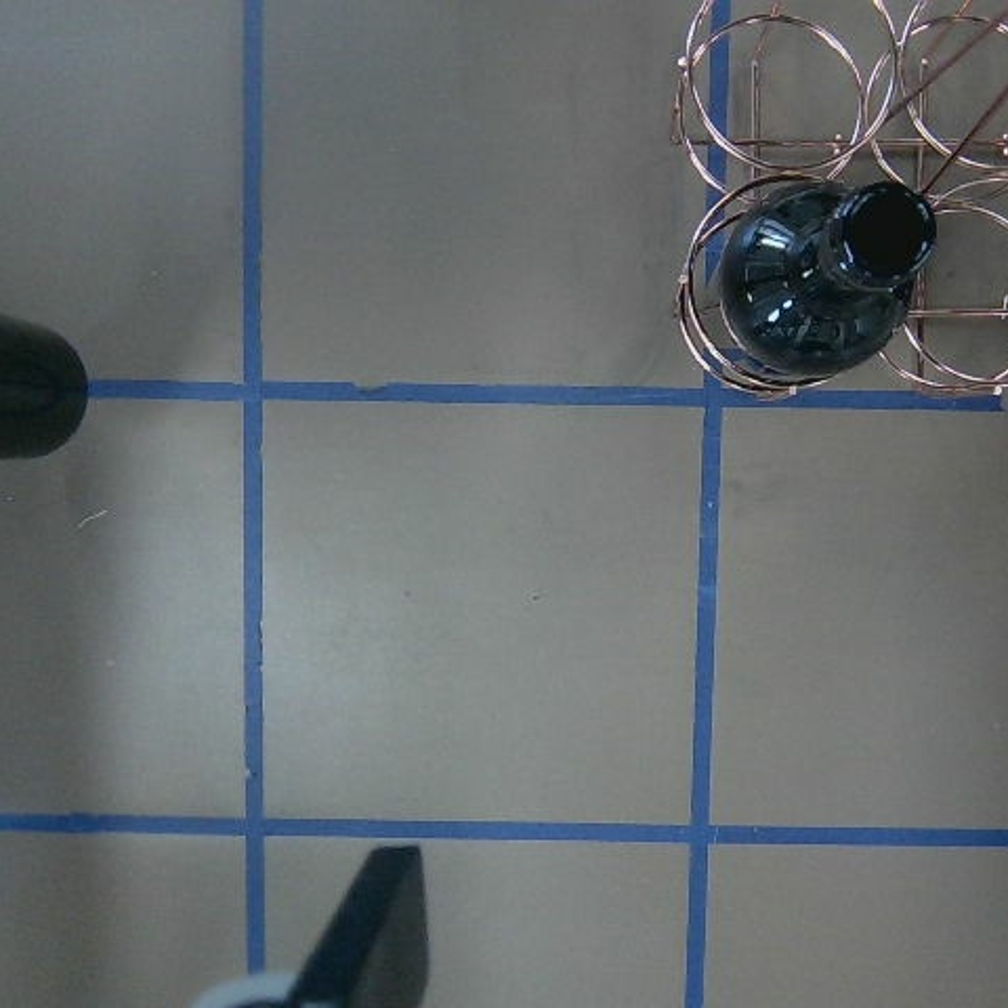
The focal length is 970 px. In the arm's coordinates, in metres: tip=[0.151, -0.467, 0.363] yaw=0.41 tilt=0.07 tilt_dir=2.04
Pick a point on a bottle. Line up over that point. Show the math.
Bottle: at (820, 263)
Spot straight below the gripper: (669, 598)
Offset right in the picture: about 0.042 m
Offset up in the picture: about 0.127 m
Picture right, in the arm's axes = (cos(yaw), sin(yaw)) = (cos(0.41), sin(0.41)) = (0.917, 0.399)
Picture up, in the arm's axes = (-sin(yaw), cos(yaw)) = (-0.399, 0.917)
Move = offset right * picture right + offset up * picture up = 0.042 * (0.917, 0.399) + 0.127 * (-0.399, 0.917) = (-0.012, 0.133) m
Target = tip + move = (0.151, -0.467) + (-0.012, 0.133) = (0.139, -0.334) m
Length of the move = sqrt((-0.012)^2 + 0.133^2) = 0.134 m
Lined up to begin with (within 0.02 m)? 0.134 >= 0.02, so no
